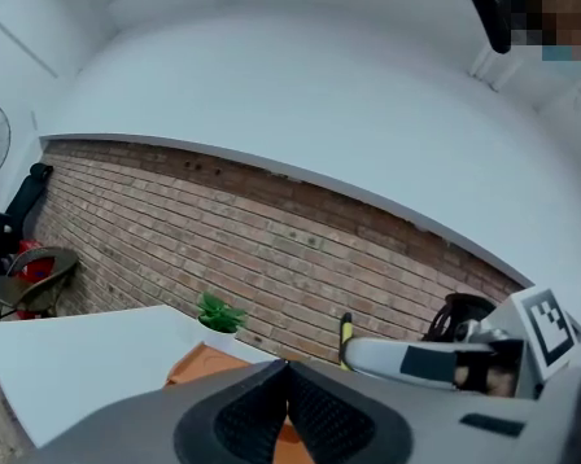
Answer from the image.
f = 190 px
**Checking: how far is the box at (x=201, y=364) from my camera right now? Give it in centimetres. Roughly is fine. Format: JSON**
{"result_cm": 28}

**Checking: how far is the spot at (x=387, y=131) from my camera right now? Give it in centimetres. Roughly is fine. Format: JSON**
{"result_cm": 80}

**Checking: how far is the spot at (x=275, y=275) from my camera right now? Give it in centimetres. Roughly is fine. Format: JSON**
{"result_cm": 79}

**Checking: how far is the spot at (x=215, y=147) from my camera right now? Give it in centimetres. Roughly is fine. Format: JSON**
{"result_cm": 81}

